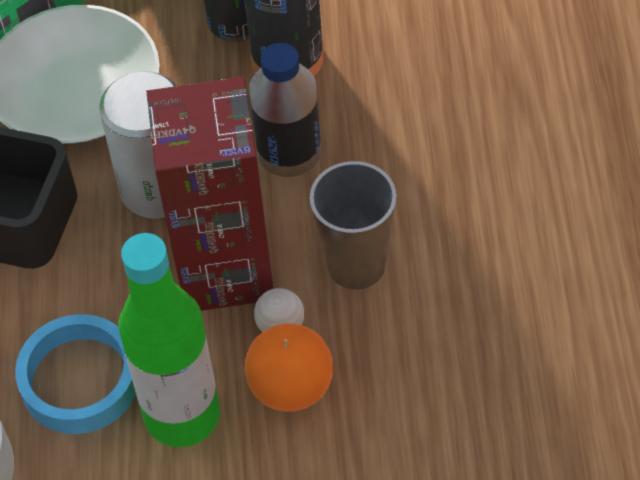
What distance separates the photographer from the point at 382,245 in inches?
54.66

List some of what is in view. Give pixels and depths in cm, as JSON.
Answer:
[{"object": "bowl", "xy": [68, 69], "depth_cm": 157.1}]

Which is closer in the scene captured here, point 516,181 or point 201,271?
point 201,271

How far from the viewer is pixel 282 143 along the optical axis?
146.1 centimetres

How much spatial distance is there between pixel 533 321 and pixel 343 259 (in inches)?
6.33

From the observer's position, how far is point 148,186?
4.720 feet

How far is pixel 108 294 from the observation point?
1.445 metres

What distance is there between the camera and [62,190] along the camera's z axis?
1.457 meters

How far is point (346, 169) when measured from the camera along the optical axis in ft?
4.551

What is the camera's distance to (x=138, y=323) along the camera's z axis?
4.052ft

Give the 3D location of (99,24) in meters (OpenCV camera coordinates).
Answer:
(-0.196, -0.192, 1.577)

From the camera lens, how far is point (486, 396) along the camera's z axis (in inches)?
54.24

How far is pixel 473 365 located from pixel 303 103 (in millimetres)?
250

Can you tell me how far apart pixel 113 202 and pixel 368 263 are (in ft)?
0.781

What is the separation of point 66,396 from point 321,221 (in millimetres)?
246

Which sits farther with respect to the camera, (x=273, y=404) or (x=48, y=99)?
(x=48, y=99)

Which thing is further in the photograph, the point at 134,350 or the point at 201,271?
the point at 201,271

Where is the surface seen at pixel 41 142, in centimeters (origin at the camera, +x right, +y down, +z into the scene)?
(-22.8, -8.0, 145.5)
